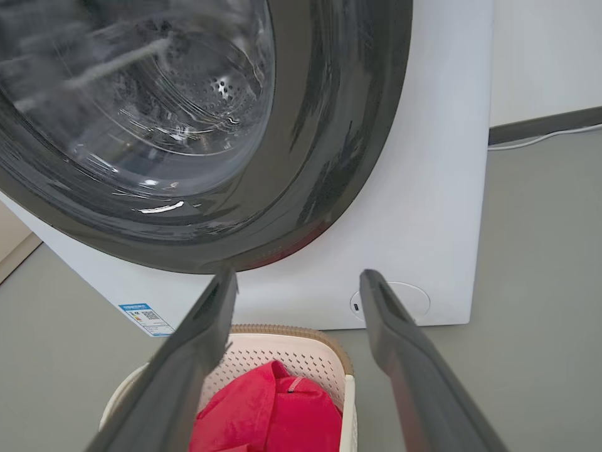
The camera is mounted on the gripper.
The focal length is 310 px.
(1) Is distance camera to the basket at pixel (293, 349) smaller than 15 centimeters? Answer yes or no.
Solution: No.
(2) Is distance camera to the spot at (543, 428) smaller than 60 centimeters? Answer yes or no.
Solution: Yes.
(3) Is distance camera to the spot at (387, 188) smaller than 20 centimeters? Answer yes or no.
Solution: No.
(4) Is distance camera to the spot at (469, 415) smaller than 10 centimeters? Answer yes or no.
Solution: Yes.
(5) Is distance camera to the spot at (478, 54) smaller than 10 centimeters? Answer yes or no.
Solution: No.
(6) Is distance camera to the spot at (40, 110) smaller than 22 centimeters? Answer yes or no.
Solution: No.
